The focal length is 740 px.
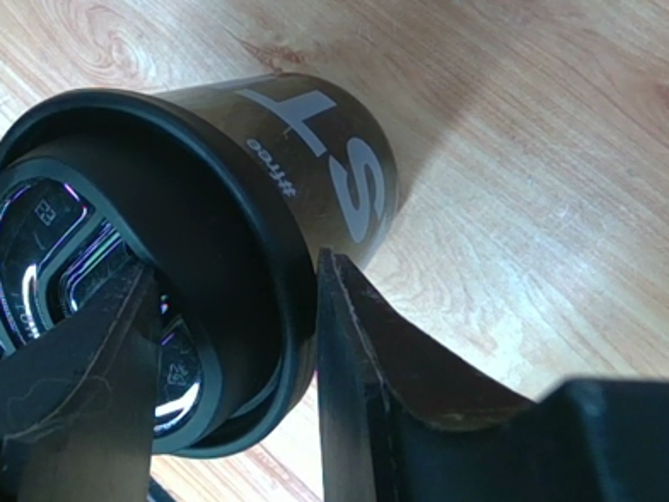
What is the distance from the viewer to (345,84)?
0.226 meters

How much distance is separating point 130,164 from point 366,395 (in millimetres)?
81

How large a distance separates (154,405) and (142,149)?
51mm

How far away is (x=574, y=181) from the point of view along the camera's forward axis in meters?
0.210

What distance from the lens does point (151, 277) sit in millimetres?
128

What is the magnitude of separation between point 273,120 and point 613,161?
9.3 cm

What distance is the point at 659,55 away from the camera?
189mm

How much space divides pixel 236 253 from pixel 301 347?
0.075 ft

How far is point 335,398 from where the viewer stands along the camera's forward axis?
109mm

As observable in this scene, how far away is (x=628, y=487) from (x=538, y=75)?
0.592 ft

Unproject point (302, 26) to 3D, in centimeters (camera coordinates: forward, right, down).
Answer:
(22.4, -1.0, -7.0)

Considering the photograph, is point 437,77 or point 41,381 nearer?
point 41,381

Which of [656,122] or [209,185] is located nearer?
[209,185]

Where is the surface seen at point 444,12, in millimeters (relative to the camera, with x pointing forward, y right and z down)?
(205, 30, -67)

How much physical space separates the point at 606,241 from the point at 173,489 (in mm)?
224

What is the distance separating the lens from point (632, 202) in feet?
0.675

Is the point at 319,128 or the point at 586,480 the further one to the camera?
the point at 319,128

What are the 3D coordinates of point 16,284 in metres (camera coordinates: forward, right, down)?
(0.162, -0.073, 0.008)

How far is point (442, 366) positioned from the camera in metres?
0.092

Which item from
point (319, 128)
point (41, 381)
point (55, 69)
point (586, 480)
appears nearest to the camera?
point (586, 480)

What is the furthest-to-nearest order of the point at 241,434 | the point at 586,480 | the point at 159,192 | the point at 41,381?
the point at 241,434 → the point at 159,192 → the point at 41,381 → the point at 586,480

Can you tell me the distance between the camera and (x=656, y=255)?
8.21 inches

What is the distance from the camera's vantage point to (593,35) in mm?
193
